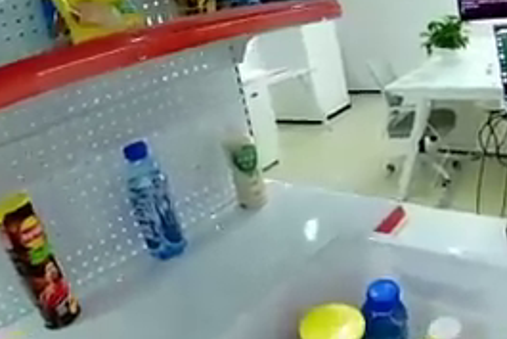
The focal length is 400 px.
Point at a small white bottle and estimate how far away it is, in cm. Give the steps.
Location: (242, 150)
Edge pixels: (236, 134), (255, 207)
Apparent size = √((255 − 236)² + (207 − 134)²) = 75 px
Actual size ≈ 15.2 cm
Distance = focal length × actual size ÷ apparent size = 400 × 15.2 ÷ 75 = 81.1 cm
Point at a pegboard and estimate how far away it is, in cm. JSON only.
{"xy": [54, 146], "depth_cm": 65.3}
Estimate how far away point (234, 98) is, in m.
0.888
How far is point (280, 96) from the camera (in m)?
4.669
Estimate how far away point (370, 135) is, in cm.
378.0
